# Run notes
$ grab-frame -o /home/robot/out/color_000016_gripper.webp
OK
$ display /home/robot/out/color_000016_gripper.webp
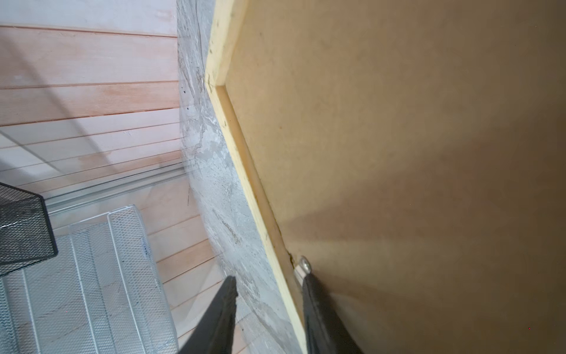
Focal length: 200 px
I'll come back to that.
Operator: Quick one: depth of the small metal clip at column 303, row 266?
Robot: approximately 9.9 cm
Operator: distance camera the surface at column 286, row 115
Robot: approximately 7.8 cm
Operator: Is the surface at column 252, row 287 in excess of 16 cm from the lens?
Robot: yes
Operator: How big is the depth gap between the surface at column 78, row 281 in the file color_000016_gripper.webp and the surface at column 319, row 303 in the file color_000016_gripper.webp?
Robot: approximately 38.3 cm
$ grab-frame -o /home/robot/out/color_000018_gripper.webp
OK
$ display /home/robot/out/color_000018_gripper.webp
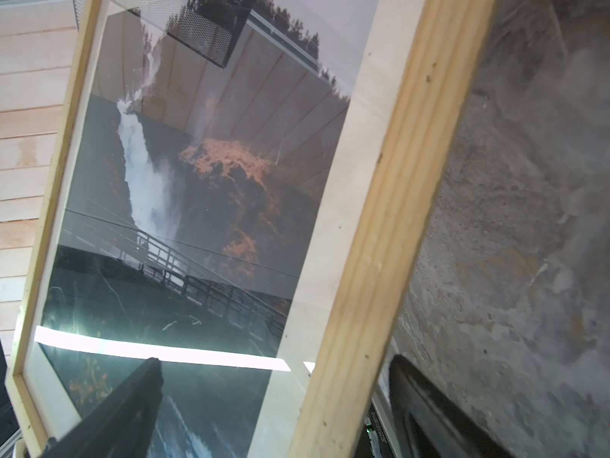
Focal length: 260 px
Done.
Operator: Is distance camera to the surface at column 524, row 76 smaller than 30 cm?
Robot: yes
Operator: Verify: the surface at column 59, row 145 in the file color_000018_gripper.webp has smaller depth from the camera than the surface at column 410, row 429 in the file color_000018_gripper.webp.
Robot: no
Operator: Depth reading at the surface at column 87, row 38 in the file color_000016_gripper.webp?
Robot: approximately 19.8 cm
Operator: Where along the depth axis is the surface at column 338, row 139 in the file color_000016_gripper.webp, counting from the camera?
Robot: approximately 6.3 cm
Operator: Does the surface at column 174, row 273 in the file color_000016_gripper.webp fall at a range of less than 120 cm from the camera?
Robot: yes
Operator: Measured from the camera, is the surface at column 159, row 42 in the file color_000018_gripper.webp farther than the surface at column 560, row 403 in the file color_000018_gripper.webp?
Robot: yes
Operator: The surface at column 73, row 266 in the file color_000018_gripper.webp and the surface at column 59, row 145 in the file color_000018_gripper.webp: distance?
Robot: approximately 11.4 cm
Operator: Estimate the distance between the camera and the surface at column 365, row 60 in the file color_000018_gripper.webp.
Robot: approximately 9.1 cm
